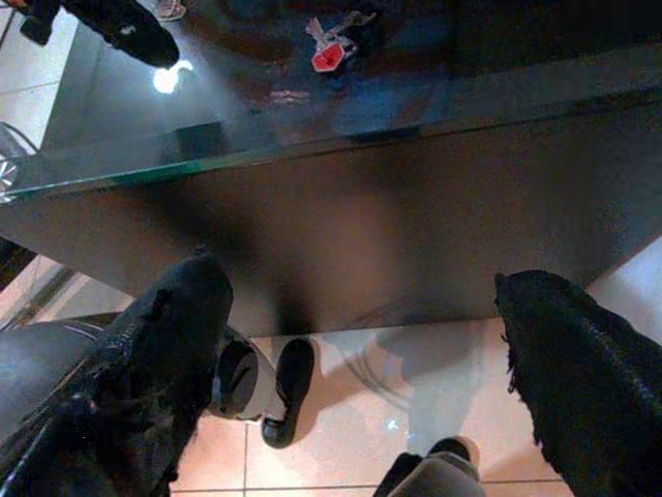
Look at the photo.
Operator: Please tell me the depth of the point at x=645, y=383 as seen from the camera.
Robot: about 2.4 in
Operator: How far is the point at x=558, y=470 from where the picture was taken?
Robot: about 3.1 in
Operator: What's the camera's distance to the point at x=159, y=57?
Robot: about 12.6 in
